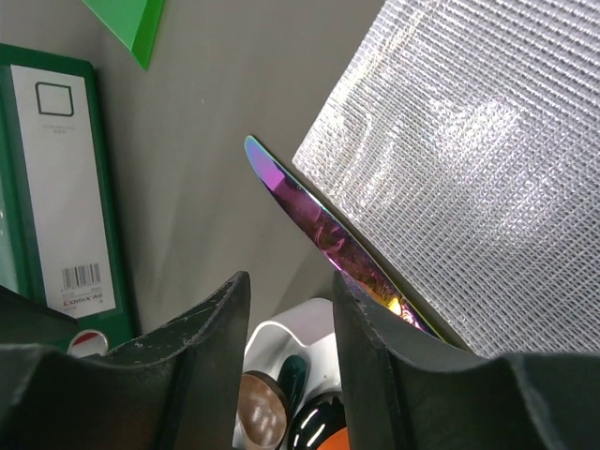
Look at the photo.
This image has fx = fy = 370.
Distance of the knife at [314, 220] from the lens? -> Roughly 19 centimeters.
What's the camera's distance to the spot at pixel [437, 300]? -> Roughly 15 centimeters.
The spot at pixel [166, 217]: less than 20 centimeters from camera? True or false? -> False.
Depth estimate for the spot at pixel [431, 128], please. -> Roughly 14 centimeters.
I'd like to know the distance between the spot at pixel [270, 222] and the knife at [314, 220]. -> Roughly 3 centimeters.
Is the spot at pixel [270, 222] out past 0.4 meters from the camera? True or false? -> False.
